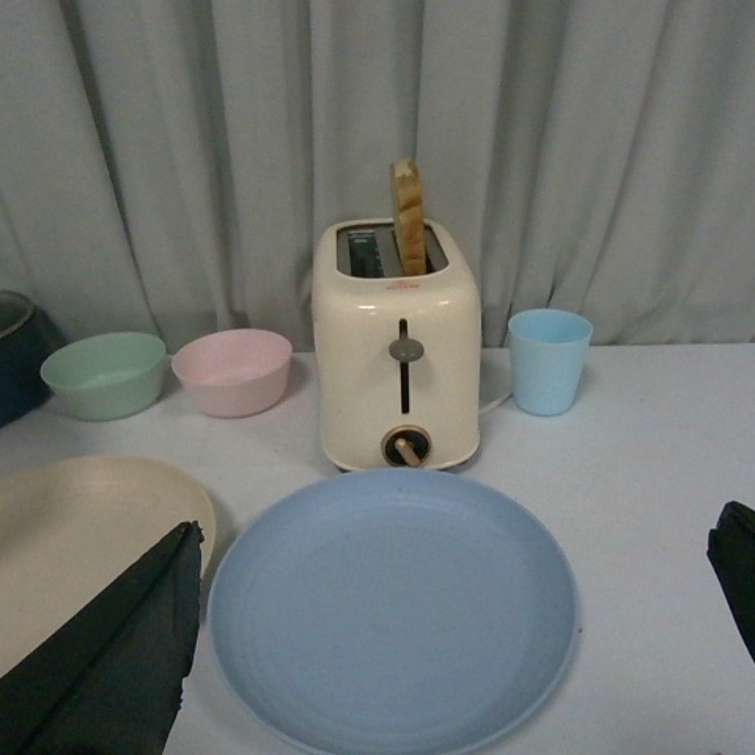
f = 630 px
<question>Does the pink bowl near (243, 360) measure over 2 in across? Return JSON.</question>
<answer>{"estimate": true}</answer>
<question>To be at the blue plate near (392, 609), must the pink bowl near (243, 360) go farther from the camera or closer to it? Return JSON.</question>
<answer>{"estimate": "closer"}</answer>
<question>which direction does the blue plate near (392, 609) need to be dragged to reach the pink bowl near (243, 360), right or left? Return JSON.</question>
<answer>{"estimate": "left"}</answer>
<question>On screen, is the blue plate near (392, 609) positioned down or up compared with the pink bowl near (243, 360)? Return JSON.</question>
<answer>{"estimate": "down"}</answer>
